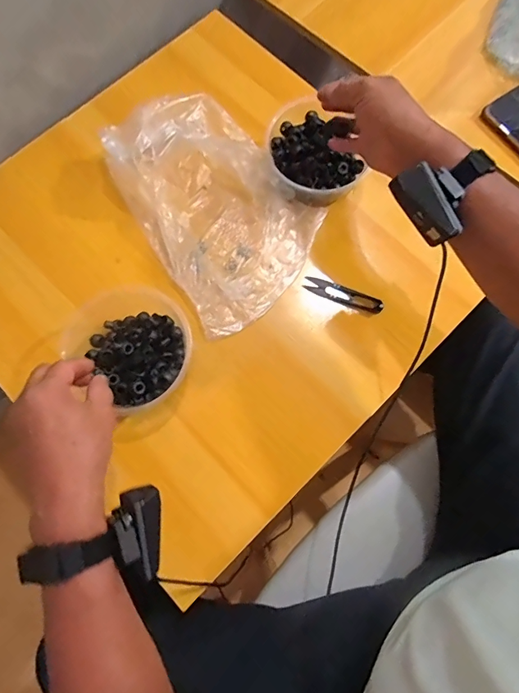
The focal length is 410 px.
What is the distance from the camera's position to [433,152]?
14.43 inches

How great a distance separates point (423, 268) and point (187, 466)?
1.255 feet

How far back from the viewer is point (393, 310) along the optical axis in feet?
1.683

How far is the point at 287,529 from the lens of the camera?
904 mm

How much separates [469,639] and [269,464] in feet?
0.782

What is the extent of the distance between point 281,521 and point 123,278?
2.137 ft

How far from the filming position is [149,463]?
470 millimetres

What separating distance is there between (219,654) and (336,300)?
0.453 meters

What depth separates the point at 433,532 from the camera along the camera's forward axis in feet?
1.791

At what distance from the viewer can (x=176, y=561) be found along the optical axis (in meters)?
0.437

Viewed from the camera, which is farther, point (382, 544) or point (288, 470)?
point (382, 544)

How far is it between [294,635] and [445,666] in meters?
0.277

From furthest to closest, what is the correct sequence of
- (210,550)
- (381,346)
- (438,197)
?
(381,346) → (210,550) → (438,197)

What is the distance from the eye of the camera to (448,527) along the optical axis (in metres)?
0.544

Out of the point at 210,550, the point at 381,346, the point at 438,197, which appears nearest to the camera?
the point at 438,197

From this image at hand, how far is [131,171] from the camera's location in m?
0.508

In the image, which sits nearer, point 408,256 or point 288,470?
point 288,470

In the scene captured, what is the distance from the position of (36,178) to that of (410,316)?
0.533m

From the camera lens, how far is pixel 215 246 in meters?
0.537

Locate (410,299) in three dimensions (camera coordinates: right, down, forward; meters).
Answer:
(0.192, -0.060, 0.517)

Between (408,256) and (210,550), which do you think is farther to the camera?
(408,256)

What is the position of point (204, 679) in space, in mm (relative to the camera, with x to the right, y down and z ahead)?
(-63, 380, 463)

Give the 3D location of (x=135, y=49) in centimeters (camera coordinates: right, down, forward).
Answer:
(-19.7, -47.0, 64.3)
